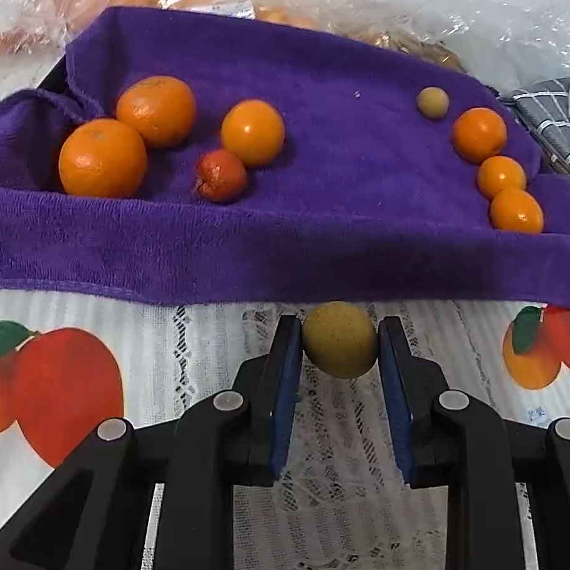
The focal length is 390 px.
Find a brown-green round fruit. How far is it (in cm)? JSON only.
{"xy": [339, 336], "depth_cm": 11.0}
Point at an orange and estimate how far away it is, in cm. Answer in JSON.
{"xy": [102, 160], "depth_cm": 13.0}
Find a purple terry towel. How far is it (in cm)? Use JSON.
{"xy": [308, 239], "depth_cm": 13.5}
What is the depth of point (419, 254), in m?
0.156
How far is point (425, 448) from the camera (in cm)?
6.7
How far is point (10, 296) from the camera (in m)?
0.106
